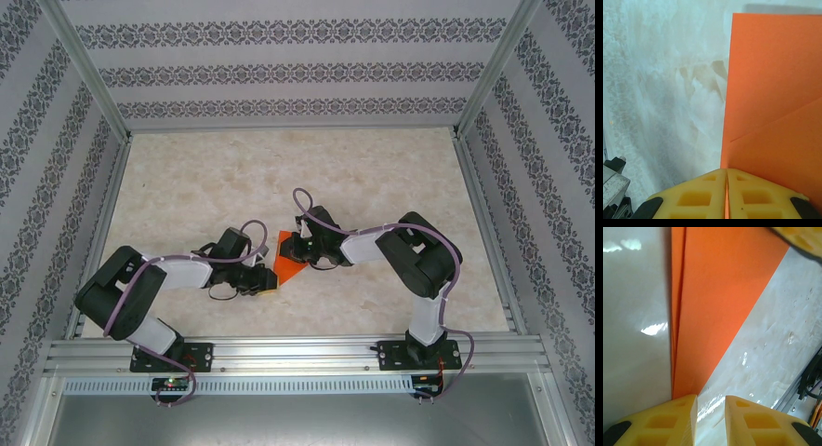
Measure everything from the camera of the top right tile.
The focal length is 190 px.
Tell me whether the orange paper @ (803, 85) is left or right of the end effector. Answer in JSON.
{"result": "right"}
